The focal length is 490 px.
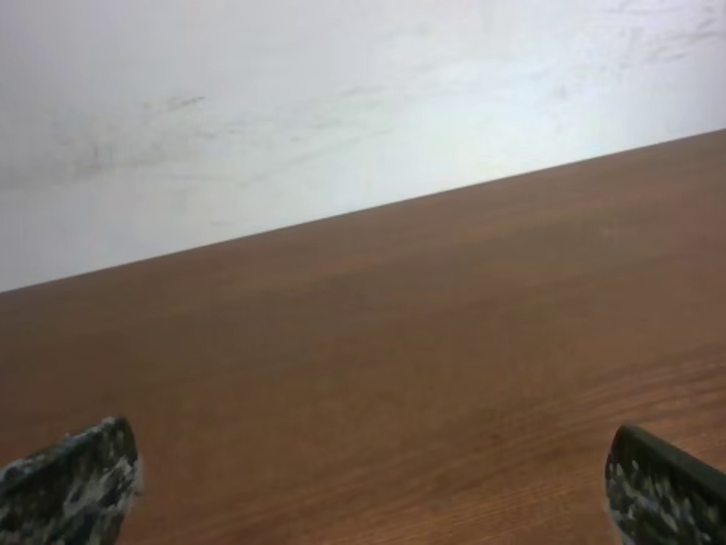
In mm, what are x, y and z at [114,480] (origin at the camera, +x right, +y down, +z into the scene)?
(-44, 37, 88)

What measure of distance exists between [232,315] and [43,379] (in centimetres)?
16.7

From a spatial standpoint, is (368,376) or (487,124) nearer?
(368,376)

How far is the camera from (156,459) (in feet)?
1.084

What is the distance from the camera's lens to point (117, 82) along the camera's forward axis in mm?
524

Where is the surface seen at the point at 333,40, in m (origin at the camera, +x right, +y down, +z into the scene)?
(-0.032, -0.256, 0.541)

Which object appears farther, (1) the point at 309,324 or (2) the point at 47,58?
(2) the point at 47,58

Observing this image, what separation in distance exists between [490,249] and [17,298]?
21.26 inches

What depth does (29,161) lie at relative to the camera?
1.782 feet

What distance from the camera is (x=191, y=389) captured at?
386mm

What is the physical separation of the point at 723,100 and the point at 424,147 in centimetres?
43.8

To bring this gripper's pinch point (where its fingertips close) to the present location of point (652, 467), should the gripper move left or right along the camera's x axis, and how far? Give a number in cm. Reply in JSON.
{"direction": "right", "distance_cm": 4.6}

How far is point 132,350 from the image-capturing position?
0.446 m

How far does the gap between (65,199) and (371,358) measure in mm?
420

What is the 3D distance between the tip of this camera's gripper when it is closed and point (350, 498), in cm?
20.8

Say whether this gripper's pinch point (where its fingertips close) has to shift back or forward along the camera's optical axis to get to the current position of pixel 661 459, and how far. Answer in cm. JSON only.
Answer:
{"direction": "back", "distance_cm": 1.7}

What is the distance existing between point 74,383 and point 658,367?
1.486ft

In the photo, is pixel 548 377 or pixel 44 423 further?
pixel 44 423

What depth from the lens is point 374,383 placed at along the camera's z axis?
357 millimetres

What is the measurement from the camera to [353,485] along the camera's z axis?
0.286 m

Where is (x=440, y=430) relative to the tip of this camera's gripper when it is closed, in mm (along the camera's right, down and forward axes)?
(47, 66, 215)

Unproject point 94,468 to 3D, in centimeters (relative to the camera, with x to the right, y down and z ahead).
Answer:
(-4.4, 3.2, 8.2)

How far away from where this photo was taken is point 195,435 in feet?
1.126

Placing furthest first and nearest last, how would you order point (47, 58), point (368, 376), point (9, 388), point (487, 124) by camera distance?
1. point (487, 124)
2. point (47, 58)
3. point (9, 388)
4. point (368, 376)

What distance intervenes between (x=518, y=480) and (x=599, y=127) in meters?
0.542

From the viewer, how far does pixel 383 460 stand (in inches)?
11.70

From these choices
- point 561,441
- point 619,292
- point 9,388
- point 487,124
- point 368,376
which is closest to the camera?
point 561,441
